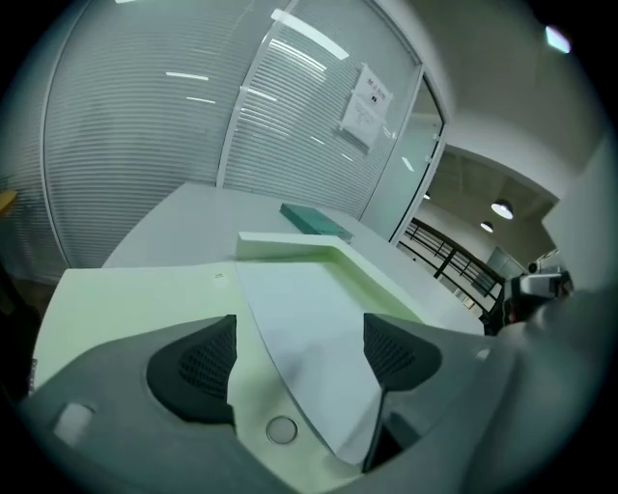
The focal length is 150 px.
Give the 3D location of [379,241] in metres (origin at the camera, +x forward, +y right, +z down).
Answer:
(0.683, 0.355, -0.022)

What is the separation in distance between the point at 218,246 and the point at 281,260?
0.404ft

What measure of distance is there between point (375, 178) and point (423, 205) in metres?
5.152

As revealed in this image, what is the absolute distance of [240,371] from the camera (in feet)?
0.339

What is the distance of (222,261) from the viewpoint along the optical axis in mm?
216

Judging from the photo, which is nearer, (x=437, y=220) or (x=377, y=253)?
(x=377, y=253)

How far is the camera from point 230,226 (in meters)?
0.328

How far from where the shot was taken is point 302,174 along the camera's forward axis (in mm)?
755

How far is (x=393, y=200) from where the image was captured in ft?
4.532

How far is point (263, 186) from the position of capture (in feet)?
2.269

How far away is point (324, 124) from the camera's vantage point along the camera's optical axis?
2.117 ft

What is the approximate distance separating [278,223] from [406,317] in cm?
40.1

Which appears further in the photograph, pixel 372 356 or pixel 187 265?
pixel 187 265

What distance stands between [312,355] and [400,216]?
6.292 feet

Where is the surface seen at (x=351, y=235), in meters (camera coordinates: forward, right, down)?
(0.490, 0.149, -0.035)

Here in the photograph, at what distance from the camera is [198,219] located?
0.301 meters

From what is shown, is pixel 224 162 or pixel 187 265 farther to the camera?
pixel 224 162

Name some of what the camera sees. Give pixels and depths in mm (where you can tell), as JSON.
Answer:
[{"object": "teal book", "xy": [314, 221], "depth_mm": 464}, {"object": "pale green tray", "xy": [134, 299]}]
